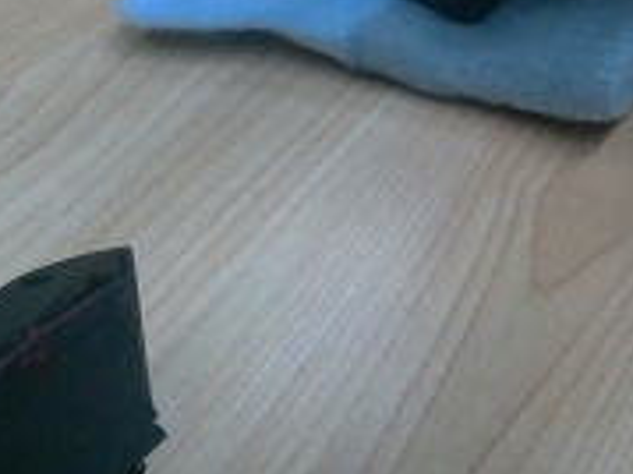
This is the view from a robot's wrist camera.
depth check: pixel <337, 305> vs pixel <496, 68>, which is farther Answer: pixel <496, 68>
Given 9.7 inches, is pixel <507, 164> nearer the camera than that? Return a boolean. Answer: True
Depth reading at pixel <302, 182>, in inches? Number only. Answer: 6.5
What depth would a depth sensor at the camera report for pixel <440, 341>, in inches? Number only. Answer: 5.3
